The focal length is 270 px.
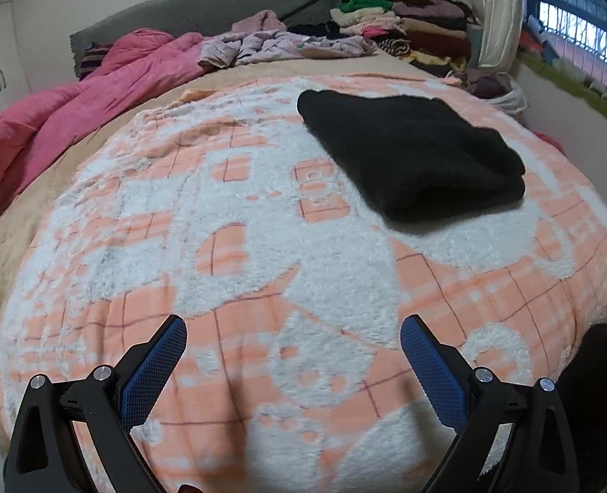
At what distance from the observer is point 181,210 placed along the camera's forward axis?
9.66 inches

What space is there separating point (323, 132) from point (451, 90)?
0.558 metres

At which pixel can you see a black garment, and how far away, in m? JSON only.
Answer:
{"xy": [414, 153], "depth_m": 0.200}

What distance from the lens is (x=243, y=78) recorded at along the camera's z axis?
63.7 cm

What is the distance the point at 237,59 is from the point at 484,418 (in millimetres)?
1130

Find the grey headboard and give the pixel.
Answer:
(206, 11)

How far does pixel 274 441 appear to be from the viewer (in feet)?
0.395

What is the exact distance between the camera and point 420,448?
0.111 meters

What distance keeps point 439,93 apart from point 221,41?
79.8cm

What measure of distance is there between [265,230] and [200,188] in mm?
104

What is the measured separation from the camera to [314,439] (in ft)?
0.399

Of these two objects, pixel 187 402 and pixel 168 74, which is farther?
pixel 168 74

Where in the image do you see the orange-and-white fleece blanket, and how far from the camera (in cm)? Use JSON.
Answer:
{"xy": [206, 239], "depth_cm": 21.6}

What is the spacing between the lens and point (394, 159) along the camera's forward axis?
202 mm

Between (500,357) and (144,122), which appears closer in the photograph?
(500,357)

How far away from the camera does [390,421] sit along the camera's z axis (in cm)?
12.5

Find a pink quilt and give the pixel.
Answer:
[35, 136]

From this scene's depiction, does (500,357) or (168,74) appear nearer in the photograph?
(500,357)

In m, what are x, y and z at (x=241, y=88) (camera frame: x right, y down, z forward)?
(-0.139, -0.364, 0.520)

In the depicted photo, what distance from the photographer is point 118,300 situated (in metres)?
0.173

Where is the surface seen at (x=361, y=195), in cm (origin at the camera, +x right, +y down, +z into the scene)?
(5.6, -5.0, 25.0)
